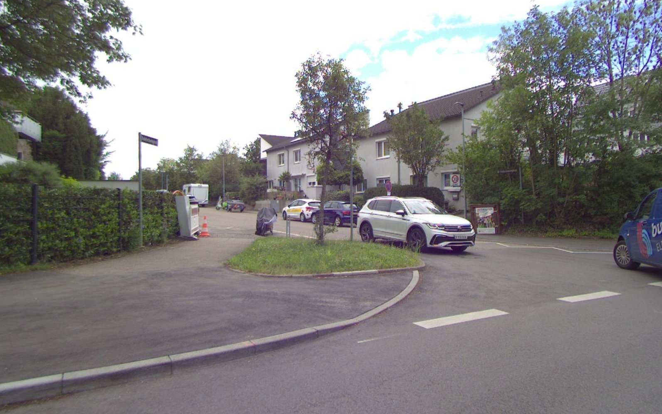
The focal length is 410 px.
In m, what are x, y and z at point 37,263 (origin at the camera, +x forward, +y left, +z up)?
(7.28, 5.33, -0.99)

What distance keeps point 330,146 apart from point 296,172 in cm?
3054

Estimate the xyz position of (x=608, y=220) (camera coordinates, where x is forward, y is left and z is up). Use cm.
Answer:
(1802, -1186, -55)

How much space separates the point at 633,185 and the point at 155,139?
61.2ft

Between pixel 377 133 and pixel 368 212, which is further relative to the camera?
pixel 377 133

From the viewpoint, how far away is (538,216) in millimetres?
18579

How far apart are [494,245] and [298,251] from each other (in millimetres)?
7631

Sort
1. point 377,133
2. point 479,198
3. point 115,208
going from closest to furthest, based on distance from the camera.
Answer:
point 115,208 → point 479,198 → point 377,133

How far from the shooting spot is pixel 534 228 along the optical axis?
18914 mm

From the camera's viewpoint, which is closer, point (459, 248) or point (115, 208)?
point (115, 208)

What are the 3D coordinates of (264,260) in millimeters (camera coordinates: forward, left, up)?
(8536, 1392, -1081)

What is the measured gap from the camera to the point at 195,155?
64573mm

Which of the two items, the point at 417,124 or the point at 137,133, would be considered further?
the point at 417,124

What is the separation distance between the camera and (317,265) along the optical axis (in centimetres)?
779

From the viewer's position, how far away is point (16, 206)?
7072 mm

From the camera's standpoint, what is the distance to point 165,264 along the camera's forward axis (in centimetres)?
800

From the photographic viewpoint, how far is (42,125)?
32093mm

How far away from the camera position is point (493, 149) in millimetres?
22088

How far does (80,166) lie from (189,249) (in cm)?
2795

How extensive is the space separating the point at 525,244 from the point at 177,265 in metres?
12.1

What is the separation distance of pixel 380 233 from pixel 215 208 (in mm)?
26466

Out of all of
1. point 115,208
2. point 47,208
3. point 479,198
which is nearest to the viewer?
point 47,208

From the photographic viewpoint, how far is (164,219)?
12.8 meters
